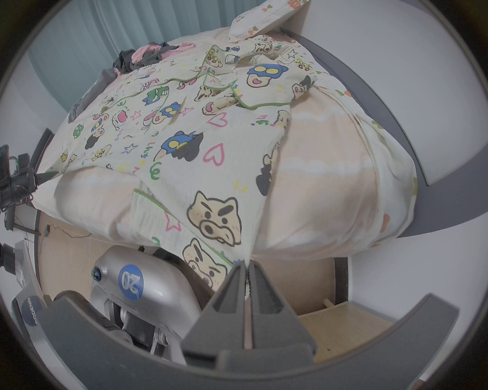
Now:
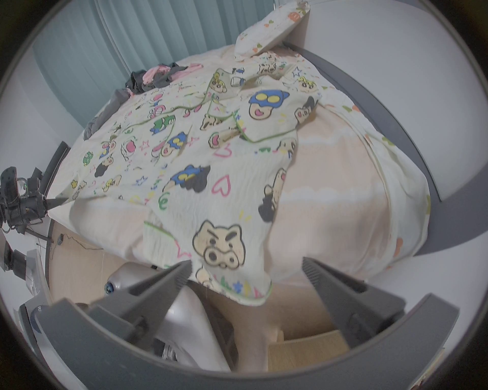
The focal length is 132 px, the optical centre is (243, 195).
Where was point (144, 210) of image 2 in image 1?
[134, 182]
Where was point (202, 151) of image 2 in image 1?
[196, 119]
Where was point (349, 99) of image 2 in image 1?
[341, 85]
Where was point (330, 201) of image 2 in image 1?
[320, 173]
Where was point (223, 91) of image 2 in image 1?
[218, 66]
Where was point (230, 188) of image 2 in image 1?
[224, 157]
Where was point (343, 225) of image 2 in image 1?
[332, 195]
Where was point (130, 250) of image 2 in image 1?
[114, 225]
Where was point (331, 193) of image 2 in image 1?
[321, 165]
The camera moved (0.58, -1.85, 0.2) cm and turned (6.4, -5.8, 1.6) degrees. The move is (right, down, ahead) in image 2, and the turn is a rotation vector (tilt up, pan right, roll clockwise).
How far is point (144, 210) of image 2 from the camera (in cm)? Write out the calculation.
In image 1: (134, 182)
Lens distortion: too large to triangulate
Estimated depth ≈ 14.9 cm
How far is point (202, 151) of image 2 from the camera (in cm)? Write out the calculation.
In image 1: (196, 119)
Lens distortion: too large to triangulate
Estimated depth ≈ 15.8 cm
